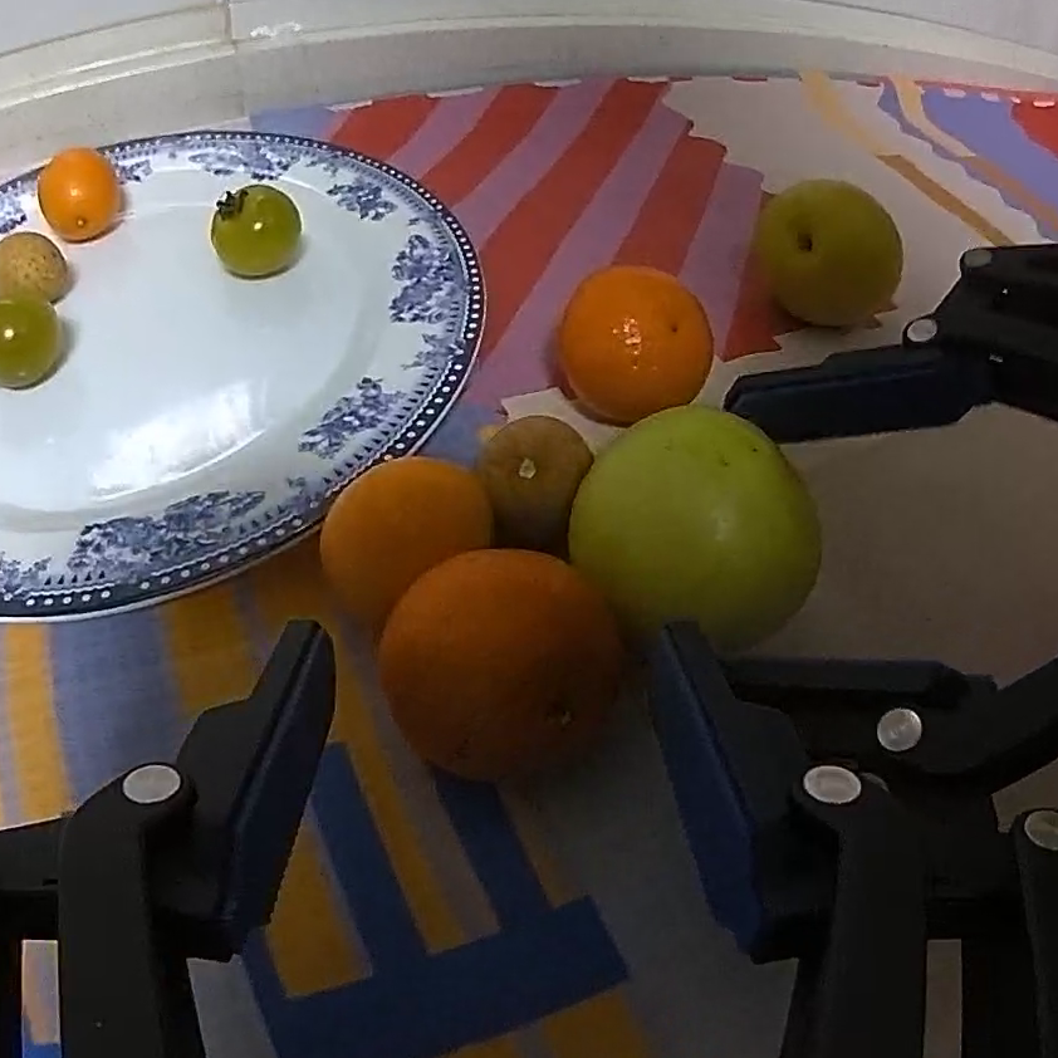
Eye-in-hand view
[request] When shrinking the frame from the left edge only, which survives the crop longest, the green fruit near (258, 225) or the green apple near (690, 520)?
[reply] The green apple.
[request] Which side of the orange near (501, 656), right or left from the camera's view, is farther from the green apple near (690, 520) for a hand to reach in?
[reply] Left.
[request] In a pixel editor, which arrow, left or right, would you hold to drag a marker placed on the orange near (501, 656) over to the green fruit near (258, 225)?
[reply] Left.
